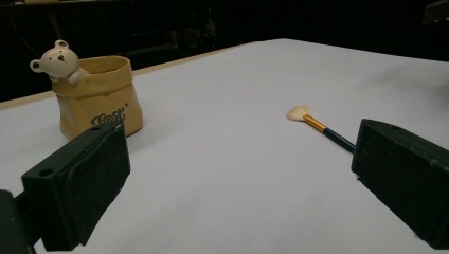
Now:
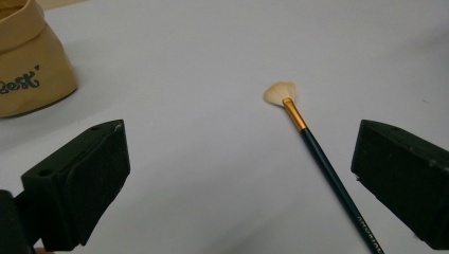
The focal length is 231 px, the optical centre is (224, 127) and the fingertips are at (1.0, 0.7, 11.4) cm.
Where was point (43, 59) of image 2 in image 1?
[130, 99]
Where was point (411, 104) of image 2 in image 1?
[389, 111]
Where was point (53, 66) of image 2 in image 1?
[134, 106]
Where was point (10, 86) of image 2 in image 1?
[107, 118]
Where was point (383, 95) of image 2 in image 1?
[368, 108]
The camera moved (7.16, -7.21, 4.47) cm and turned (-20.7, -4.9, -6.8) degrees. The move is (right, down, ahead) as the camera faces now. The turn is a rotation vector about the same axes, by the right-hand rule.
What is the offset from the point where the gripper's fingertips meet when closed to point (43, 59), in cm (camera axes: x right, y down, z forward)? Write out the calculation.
Match in image 1: (130, 99)
Lens distortion: small
Corrected for the turn = (130, 99) rotated by (20.7, 4.9, 6.8) degrees = (152, -3)
Shift in x = 152 - 43 = 109 px
Pixels from centre = 152 - 224 = -72 px
Depth = (focal length · move right - pixels from centre · move ahead) / shift = (231 · 7.16 - (-72) · 4.47) / 109 = (1653.96 - (-321.84)) / 109 = 1975.8 / 109 = 18.1 cm
Right of the camera ≈ -14.4 cm
Down from the camera ≈ -5.4 cm
From the fingertips = (right, down, depth) - fingertips = (-14.4, -5.4, 18.1) - (1.0, 0.7, 11.4) = (-15.4, -6.1, 6.7) cm
Between the fingers? no
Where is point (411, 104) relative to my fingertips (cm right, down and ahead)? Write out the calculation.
Match in image 1: (389, 111)
Lens distortion: small
Corrected for the turn = (389, 111) rotated by (20.7, 4.9, 6.8) degrees = (443, 42)
Shift in y = 42 - 104 = -62 px
Pixels from centre = 42 - 127 = -85 px
Depth = (focal length · move down - pixels from centre · move ahead) / shift = (231 · (-7.21) - (-85) · 4.47) / (-62) = (-1665.51 - (-379.95)) / (-62) = -1285.56 / (-62) = 20.7 cm
Right of the camera ≈ 16.9 cm
Down from the camera ≈ -2.1 cm
From the fingertips = (right, down, depth) - fingertips = (16.9, -2.1, 20.7) - (1.0, 0.7, 11.4) = (15.9, -2.8, 9.3) cm
Between the fingers? no
